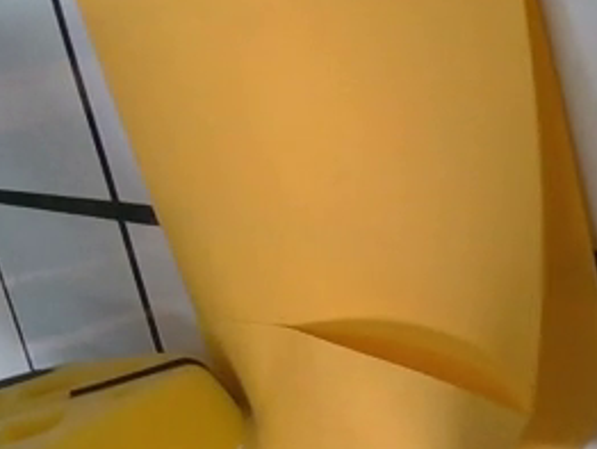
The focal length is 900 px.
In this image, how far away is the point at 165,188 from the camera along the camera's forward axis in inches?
6.24

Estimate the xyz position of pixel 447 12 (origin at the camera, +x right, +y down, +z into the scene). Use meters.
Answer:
(0.015, -0.021, 0.090)

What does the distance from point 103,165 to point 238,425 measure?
5.7 cm

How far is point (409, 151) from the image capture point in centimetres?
10.2

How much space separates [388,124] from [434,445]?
41mm

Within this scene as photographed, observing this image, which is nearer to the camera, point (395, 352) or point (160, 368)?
point (395, 352)

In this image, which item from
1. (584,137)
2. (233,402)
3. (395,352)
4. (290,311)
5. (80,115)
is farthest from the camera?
(80,115)

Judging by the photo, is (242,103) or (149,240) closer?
(242,103)

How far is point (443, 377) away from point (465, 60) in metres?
0.039

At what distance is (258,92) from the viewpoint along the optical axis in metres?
0.125

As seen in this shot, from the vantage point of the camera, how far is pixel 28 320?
0.262 metres

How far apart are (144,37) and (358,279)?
0.056 metres

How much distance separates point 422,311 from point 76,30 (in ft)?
0.308

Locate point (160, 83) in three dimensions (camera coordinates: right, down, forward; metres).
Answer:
(-0.021, -0.022, 0.148)

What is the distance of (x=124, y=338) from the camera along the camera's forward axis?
8.01 inches

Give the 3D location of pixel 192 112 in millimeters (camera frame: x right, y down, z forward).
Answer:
(-16, -17, 142)

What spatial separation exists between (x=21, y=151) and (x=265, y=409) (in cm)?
10.0

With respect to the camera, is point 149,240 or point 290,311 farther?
point 149,240

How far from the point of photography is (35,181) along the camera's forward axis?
21.7cm

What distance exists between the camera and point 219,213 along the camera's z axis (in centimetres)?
14.5

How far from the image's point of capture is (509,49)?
0.084 metres

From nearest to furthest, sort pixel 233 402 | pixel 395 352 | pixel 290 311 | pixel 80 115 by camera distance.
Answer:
pixel 395 352
pixel 290 311
pixel 233 402
pixel 80 115

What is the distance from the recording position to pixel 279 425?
148 millimetres
